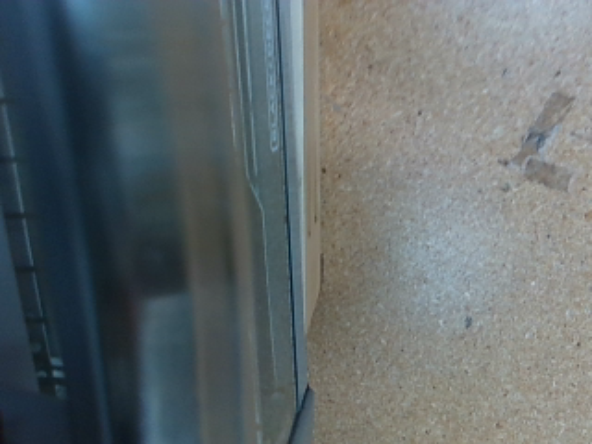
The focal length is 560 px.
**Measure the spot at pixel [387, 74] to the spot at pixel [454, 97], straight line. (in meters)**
Approximately 0.035 m.

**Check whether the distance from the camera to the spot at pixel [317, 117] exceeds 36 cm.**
No

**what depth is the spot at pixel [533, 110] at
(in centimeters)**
Its depth is about 28.1 cm.

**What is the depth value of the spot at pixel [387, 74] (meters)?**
Its depth is about 0.287 m.

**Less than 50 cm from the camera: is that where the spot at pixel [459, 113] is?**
Yes

